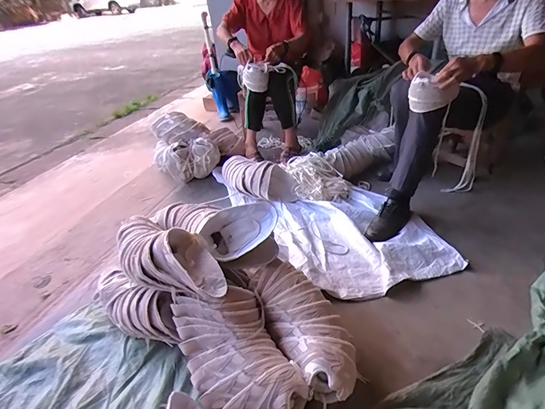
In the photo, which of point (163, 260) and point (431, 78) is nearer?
point (163, 260)

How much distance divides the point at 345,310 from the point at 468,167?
1.026 meters

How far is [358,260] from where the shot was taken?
1293 mm

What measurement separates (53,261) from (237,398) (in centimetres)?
105.7

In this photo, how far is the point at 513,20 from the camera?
1.362 meters

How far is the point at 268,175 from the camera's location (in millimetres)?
1654

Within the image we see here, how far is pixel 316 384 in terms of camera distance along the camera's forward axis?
806 mm

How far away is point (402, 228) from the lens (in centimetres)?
140.9

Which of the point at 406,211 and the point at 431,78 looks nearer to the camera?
the point at 431,78

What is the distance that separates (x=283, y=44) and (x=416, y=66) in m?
0.790

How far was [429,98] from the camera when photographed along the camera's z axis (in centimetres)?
130.3

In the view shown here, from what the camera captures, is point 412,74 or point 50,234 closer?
point 412,74

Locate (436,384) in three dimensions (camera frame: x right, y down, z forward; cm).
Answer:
(41.0, 45.0, 86.0)

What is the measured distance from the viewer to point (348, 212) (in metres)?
1.528

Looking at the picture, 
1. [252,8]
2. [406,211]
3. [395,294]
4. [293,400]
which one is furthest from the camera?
[252,8]

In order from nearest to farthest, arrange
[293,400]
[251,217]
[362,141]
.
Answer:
[293,400] < [251,217] < [362,141]

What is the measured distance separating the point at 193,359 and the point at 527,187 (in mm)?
1812

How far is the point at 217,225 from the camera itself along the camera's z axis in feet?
3.453

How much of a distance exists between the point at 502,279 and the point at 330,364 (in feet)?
2.440

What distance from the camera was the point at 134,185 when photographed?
6.696 feet

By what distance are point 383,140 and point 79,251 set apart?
5.064 feet

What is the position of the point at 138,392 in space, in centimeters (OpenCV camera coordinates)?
(-35.2, 49.6, 93.4)

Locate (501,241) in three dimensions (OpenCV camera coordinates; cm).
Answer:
(88.3, 14.1, 131.2)
